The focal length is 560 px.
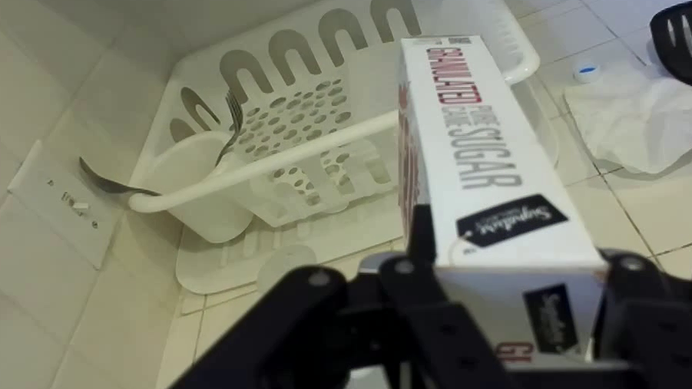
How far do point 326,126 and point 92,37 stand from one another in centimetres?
30.8

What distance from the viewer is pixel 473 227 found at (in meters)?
0.14

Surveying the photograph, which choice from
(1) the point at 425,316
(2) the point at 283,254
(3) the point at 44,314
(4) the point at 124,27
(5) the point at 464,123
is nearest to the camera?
(1) the point at 425,316

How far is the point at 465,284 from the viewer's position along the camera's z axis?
0.420 feet

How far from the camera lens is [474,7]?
2.173 ft

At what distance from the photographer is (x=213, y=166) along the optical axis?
0.71 m

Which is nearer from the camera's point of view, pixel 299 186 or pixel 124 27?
pixel 299 186

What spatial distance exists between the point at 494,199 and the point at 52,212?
509 millimetres

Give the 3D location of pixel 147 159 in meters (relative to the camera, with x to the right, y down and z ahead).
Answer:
(-0.237, -0.043, 0.691)

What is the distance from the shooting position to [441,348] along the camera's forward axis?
91 mm

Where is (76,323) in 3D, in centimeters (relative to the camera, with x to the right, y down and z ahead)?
(-24.0, 11.5, 52.9)

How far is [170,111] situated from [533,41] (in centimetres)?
52.0

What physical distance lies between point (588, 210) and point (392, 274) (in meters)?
0.46

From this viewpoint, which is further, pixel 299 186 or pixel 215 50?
pixel 215 50

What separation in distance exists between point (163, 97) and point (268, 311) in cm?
76.0

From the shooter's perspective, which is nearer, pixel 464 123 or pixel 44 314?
pixel 464 123

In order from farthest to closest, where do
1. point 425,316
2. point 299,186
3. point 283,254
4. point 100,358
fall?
point 299,186, point 100,358, point 283,254, point 425,316

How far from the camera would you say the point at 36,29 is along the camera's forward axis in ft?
2.03

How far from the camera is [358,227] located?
2.085ft

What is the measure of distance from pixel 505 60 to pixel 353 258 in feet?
0.85

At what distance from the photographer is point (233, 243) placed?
70.6 cm

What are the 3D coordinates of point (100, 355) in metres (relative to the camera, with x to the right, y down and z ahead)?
(-0.226, 0.148, 0.545)

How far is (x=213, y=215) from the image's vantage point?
2.167 feet
